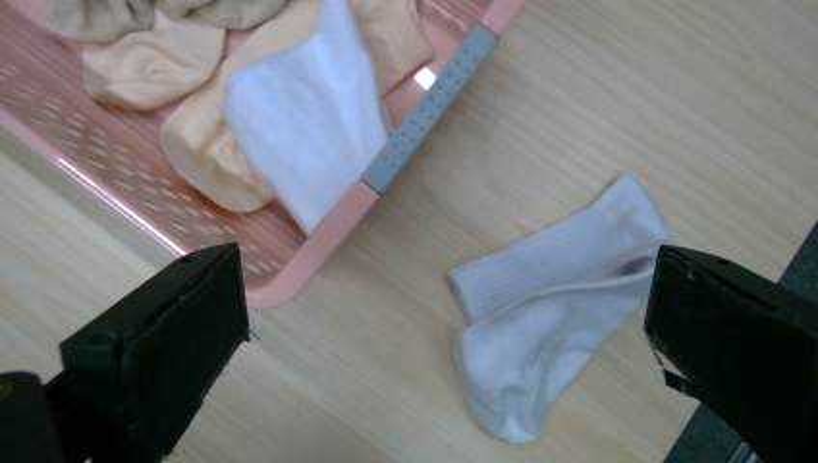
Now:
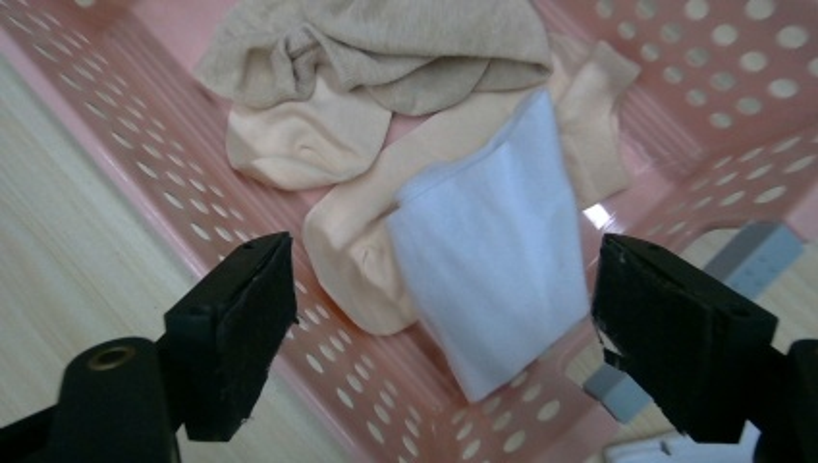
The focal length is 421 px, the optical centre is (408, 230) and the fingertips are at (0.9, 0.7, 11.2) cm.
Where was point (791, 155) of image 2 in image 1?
out of view
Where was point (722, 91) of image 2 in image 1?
out of view
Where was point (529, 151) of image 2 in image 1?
[333, 34]
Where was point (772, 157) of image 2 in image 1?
out of view
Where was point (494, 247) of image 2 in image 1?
[309, 111]
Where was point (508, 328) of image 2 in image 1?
[328, 169]
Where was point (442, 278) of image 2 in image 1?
[269, 141]
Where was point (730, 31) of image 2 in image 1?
out of view
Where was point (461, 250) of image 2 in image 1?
[279, 115]
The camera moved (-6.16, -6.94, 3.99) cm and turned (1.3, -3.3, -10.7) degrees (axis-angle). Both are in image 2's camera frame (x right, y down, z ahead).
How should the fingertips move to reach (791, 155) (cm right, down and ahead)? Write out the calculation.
Same point in image 1: out of view, so can't triangulate
Depth ≈ 14.9 cm
Right of the camera ≈ 13.7 cm
Down from the camera ≈ -2.7 cm
From the fingertips = (right, down, depth) - fingertips = (13.7, -2.7, 14.9) - (0.9, 0.7, 11.2) = (12.8, -3.4, 3.7) cm
Would closing now pinch that exact spot? no
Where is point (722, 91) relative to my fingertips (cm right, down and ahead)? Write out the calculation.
Same point in image 1: out of view, so can't triangulate
Depth ≈ 18.0 cm
Right of the camera ≈ 13.6 cm
Down from the camera ≈ -6.0 cm
From the fingertips = (right, down, depth) - fingertips = (13.6, -6.0, 18.0) - (0.9, 0.7, 11.2) = (12.7, -6.7, 6.8) cm
Would closing now pinch that exact spot? no
